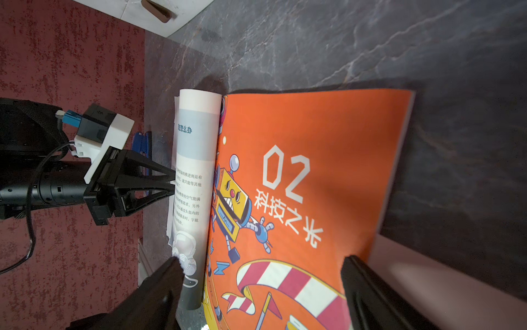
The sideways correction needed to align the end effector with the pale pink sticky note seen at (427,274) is 7.9 centimetres to the right.
